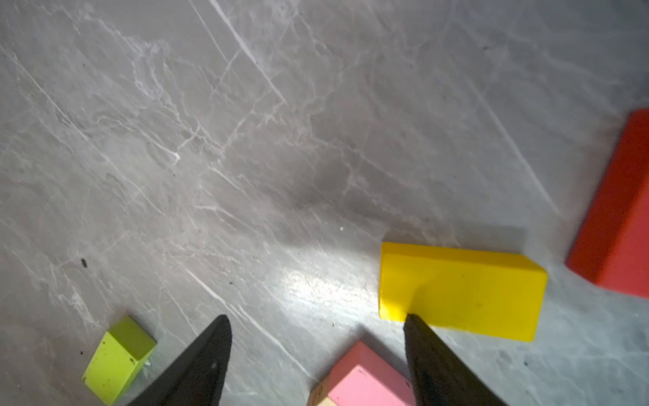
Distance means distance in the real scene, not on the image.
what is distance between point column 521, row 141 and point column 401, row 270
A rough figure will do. About 7 cm
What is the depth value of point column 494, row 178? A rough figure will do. About 10 cm
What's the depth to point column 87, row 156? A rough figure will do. About 15 cm
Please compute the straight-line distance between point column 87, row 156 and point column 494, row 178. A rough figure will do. About 23 cm
